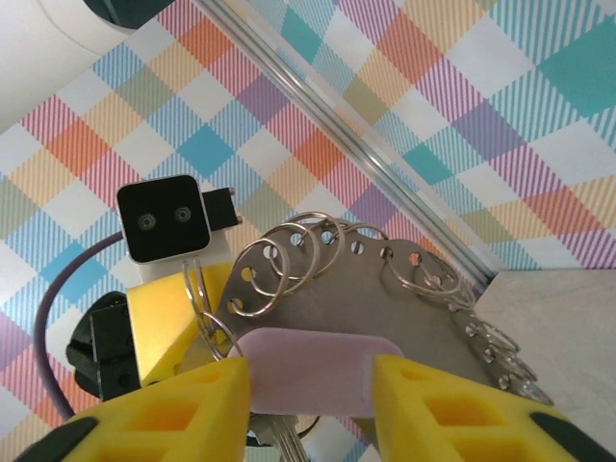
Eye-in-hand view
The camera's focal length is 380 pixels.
Let me know the depth of the surface at x=352, y=36.
(A) 24.7 inches (B) 15.0 inches
A
How far does the camera sit from the surface at x=44, y=123?
(A) 14.8 inches (B) 28.9 inches
B
Estimate depth: the surface at x=577, y=263.
(A) 48.8 inches (B) 13.3 inches (C) 25.4 inches (D) 93.6 inches
C
how far past the surface at x=130, y=218 is the surface at x=489, y=54, depth-wise
(A) 24.8 inches (B) 11.5 inches
B
Of the surface at x=103, y=154 and the surface at x=489, y=276, which is a longer way from the camera?
(A) the surface at x=103, y=154 (B) the surface at x=489, y=276
B
What's the distance between the surface at x=489, y=54 and the surface at x=44, y=123?
(A) 49.8 inches (B) 19.3 inches (C) 31.0 inches (D) 12.0 inches
C
How far apart are the surface at x=352, y=36 and the surface at x=577, y=263 in real space, point to point?
(A) 5.1 inches (B) 21.5 inches (C) 10.4 inches (D) 2.5 inches
B
